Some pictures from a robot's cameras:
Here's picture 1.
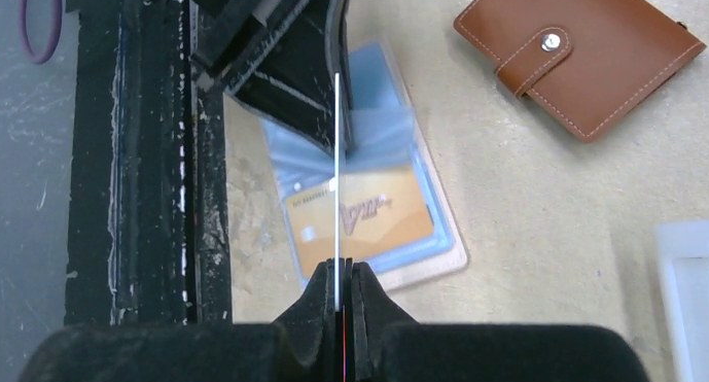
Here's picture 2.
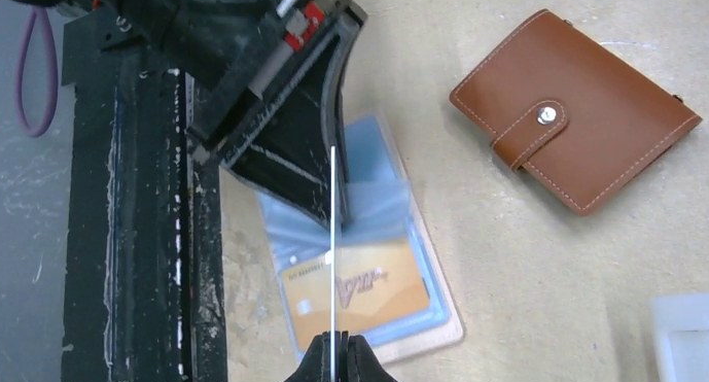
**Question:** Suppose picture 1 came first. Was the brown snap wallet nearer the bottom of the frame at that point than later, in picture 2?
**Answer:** No

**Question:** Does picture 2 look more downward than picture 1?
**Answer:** No

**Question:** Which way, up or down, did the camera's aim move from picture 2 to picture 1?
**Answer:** Down

